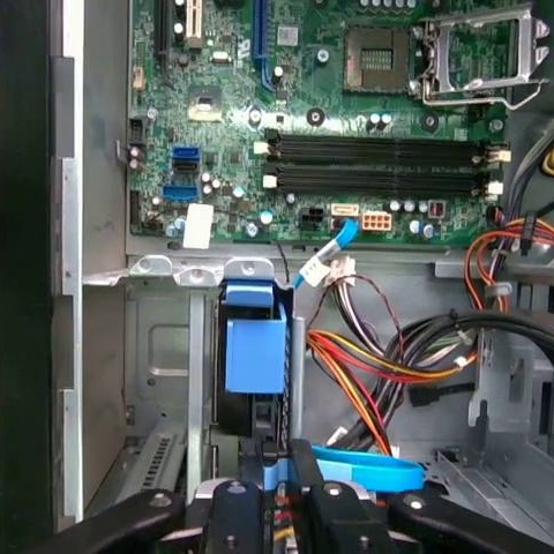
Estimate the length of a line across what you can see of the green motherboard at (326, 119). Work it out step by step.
Real size ≈ 24.6 cm
Edges: (130, 115), (505, 124)
Apparent size = sqrt((505 - 130)^2 + (124 - 115)^2) = 375 px
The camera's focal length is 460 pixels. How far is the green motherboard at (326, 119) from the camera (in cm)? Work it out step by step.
Depth = focal length * real size / apparent size = 460 * 24.6 / 375 = 30.2 cm
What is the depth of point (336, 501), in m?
0.107
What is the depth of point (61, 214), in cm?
15.0
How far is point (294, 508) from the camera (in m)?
0.127
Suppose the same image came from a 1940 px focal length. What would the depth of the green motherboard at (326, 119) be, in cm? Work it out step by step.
Depth = focal length * real size / apparent size = 1940 * 24.6 / 375 = 127.3 cm
